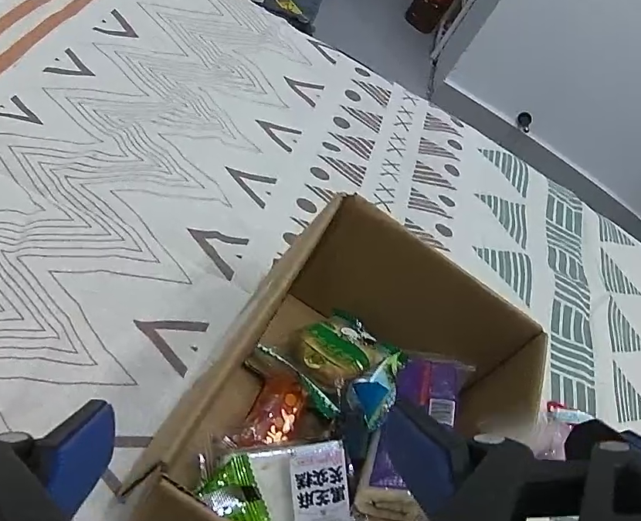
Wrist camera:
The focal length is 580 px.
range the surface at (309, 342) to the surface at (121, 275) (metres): 0.124
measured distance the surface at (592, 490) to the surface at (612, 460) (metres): 0.012
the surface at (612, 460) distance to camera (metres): 0.089
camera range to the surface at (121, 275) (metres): 0.345
